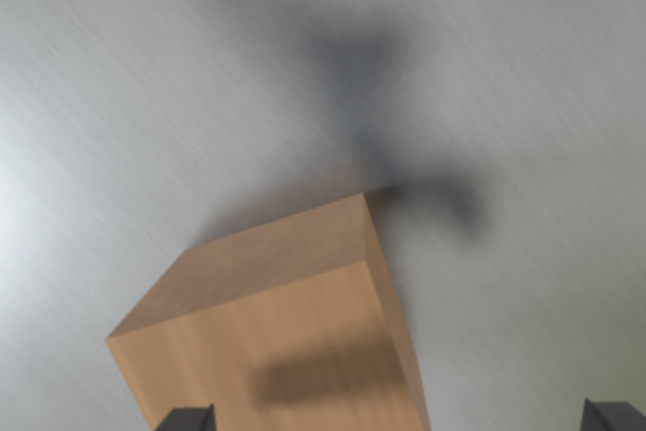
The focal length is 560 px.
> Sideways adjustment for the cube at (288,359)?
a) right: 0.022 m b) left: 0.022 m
b)
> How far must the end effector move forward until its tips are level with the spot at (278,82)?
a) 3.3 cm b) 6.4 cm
b)
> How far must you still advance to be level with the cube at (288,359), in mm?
7 mm
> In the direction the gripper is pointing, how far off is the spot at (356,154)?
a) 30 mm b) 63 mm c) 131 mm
b)
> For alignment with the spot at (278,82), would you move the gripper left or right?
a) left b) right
a)
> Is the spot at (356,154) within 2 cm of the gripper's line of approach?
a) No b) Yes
a)
